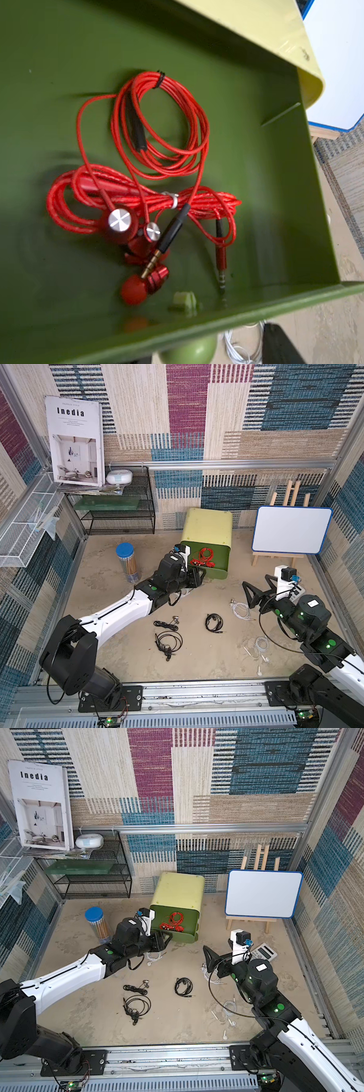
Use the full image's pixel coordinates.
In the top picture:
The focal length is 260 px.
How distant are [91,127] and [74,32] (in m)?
0.042

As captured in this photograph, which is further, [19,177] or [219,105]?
[219,105]

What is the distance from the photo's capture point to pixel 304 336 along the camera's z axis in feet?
1.170

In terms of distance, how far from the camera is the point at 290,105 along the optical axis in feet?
0.550

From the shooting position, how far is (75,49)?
0.420 ft

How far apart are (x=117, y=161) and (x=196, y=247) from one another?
0.059 m

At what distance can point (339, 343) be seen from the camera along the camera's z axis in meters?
0.387

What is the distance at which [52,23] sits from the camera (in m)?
0.124

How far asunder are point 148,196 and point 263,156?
0.093m

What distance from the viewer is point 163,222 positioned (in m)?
0.133

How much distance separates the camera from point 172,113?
0.501 feet

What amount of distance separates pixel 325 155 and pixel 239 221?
0.581 meters

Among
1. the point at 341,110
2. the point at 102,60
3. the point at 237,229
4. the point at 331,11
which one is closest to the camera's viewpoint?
the point at 102,60

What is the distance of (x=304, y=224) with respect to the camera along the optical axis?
15.7cm

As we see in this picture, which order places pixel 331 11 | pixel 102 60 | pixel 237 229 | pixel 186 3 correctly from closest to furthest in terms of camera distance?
pixel 186 3
pixel 102 60
pixel 237 229
pixel 331 11

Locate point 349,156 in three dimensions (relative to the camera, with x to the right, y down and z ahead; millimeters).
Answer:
(397, -57, 588)

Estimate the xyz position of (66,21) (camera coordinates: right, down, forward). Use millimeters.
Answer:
(-51, -68, 128)

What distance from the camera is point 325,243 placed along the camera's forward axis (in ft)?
0.482

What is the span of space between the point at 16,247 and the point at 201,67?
13.2cm

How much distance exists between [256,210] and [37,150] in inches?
4.92

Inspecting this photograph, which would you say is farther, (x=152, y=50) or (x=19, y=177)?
(x=152, y=50)

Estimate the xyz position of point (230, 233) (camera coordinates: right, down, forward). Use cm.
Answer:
(2.7, 2.7, 14.3)
